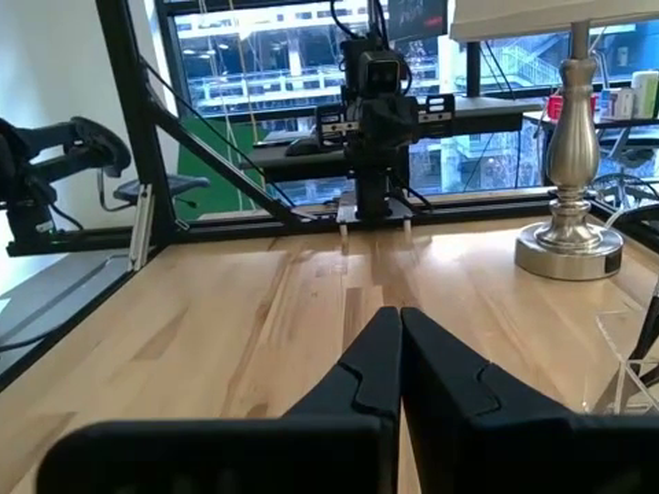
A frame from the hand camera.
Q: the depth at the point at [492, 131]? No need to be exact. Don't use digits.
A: One thousand one hundred thirteen millimetres.
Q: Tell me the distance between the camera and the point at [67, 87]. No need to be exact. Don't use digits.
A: Three thousand one hundred ninety-six millimetres.
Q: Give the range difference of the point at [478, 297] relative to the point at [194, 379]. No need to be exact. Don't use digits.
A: Eighty-one millimetres.
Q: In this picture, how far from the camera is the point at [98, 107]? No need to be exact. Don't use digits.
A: Three thousand three hundred seventy-seven millimetres.
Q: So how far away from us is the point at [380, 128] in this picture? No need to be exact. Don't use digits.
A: Five hundred thirty-one millimetres.
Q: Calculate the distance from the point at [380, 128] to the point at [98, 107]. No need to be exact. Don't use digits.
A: Three thousand four hundred fifty-six millimetres.
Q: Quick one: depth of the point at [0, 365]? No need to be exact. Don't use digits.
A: Four hundred forty-four millimetres.
